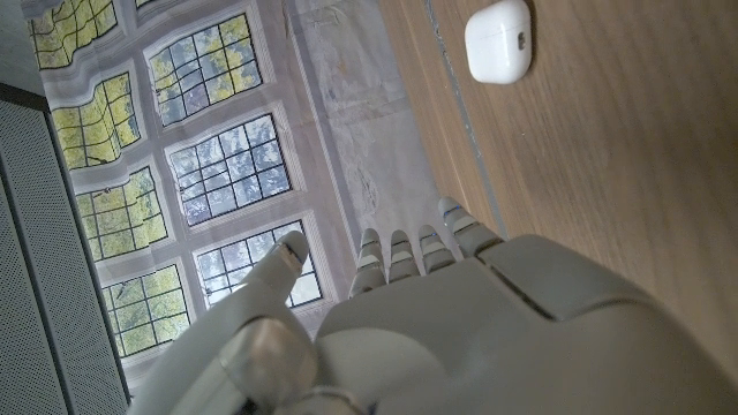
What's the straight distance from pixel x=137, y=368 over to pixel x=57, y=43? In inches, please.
32.5 inches.
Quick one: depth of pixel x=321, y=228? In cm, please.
55.7 centimeters.
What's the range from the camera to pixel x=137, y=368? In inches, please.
24.9 inches.
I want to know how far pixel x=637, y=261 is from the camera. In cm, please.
13.6 centimeters.
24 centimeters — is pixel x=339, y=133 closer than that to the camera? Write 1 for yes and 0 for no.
0
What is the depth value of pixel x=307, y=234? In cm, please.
55.9 centimeters.
